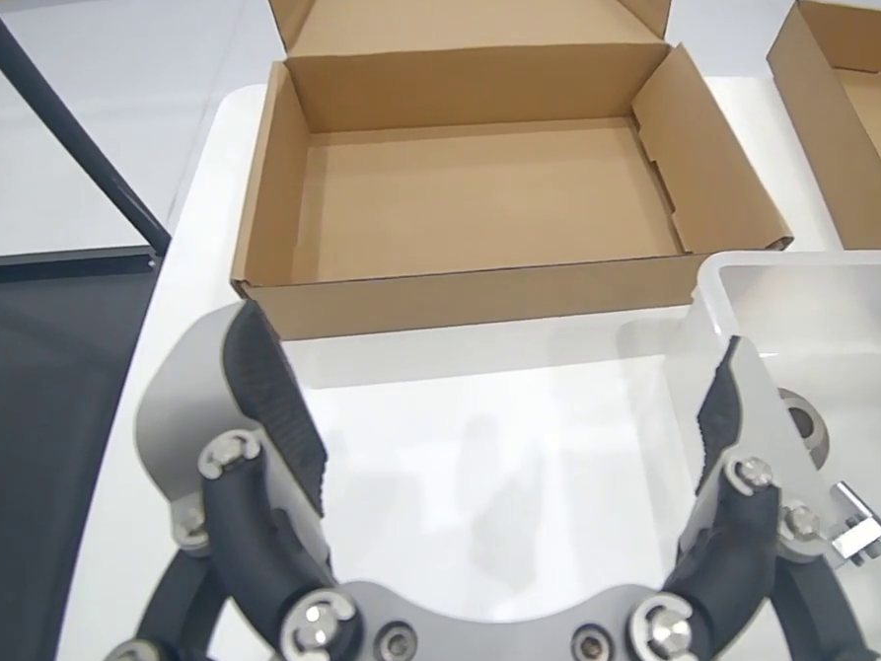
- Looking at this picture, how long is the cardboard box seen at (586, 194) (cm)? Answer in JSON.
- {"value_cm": 31.5}
